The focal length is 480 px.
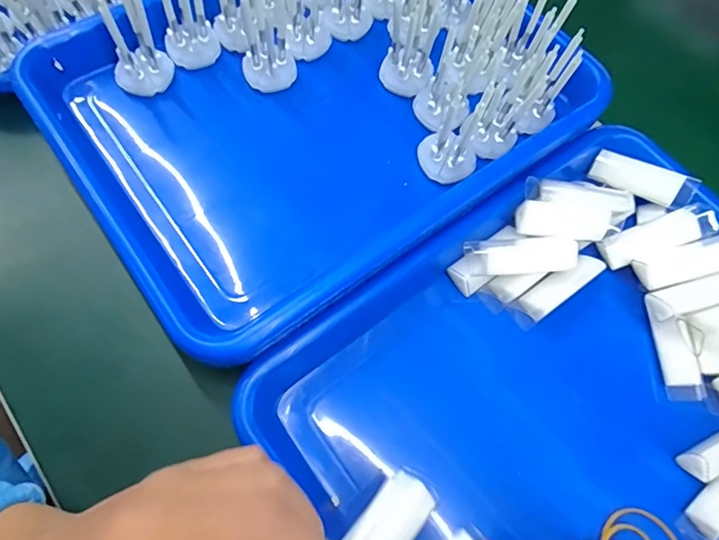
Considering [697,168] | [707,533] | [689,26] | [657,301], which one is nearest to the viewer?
[707,533]

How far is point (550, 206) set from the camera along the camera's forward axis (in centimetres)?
30.0

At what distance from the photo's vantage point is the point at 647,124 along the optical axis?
27.74 inches

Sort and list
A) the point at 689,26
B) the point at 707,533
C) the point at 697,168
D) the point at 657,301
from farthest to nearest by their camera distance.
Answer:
the point at 697,168, the point at 689,26, the point at 657,301, the point at 707,533

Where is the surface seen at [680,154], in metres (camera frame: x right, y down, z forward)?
(0.454, -0.163, 0.694)

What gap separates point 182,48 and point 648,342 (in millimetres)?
359

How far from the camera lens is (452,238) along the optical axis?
0.995 feet

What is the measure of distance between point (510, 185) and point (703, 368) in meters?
0.156

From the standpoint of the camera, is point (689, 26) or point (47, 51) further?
point (689, 26)

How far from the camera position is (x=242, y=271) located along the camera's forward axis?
0.289 m

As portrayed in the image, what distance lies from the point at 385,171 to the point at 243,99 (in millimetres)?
112

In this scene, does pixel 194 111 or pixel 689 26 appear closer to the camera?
pixel 194 111

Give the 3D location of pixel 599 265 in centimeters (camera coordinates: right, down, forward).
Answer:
(15.1, -0.3, 30.8)

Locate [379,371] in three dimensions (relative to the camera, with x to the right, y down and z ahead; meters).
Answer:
(0.012, 0.063, 0.295)

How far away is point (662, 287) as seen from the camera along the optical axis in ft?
0.982

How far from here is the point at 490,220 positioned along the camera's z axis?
1.025 feet

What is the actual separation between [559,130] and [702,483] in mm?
221

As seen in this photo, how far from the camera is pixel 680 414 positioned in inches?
11.30

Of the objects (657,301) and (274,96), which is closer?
(657,301)

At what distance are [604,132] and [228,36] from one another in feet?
0.898

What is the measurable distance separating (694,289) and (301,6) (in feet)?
1.027

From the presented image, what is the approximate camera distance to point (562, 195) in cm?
30.0

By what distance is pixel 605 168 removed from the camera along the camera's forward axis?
342mm
